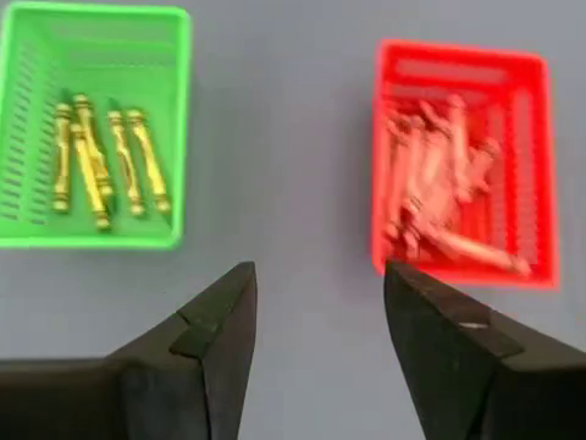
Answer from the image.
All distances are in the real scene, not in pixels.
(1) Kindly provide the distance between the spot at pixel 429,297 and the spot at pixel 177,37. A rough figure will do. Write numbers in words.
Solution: twenty-five centimetres
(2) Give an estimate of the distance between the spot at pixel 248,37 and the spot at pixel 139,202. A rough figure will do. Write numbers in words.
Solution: fifteen centimetres
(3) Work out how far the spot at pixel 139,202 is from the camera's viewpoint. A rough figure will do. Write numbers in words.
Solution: twenty-seven centimetres
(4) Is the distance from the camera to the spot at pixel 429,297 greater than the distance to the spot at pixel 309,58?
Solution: no
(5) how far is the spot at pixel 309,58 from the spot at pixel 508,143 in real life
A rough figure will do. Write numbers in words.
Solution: sixteen centimetres
